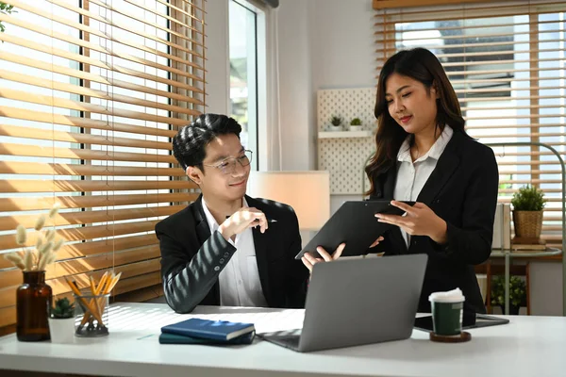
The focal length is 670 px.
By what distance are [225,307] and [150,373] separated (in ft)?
2.14

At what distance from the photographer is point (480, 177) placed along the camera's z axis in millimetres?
2012

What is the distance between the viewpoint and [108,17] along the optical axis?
232 centimetres

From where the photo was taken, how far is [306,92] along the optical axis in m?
4.27

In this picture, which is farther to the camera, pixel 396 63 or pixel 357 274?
pixel 396 63

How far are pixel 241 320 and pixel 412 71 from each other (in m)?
0.94

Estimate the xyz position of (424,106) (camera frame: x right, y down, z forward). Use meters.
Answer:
(0.44, -0.26, 2.11)

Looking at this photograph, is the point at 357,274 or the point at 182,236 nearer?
the point at 357,274

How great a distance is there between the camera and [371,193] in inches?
90.7

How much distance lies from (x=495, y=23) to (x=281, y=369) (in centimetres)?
355

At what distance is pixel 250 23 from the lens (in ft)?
13.3

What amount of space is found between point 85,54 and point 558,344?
5.51ft

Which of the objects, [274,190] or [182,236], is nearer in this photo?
[182,236]

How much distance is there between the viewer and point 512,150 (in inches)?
166

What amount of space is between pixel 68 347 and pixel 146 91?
1.18 metres

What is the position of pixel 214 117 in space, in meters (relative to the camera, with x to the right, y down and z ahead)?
(-0.22, -0.23, 2.12)

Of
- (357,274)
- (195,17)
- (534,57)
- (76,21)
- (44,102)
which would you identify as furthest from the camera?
(534,57)

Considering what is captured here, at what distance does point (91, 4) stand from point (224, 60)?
39.5 inches

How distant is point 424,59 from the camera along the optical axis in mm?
2105

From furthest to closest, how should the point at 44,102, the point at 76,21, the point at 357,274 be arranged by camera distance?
the point at 76,21
the point at 44,102
the point at 357,274

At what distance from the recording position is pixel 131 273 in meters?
2.37

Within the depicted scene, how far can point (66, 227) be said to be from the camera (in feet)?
7.11

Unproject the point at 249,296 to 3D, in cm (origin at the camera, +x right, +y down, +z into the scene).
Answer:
(-11, 34, 213)
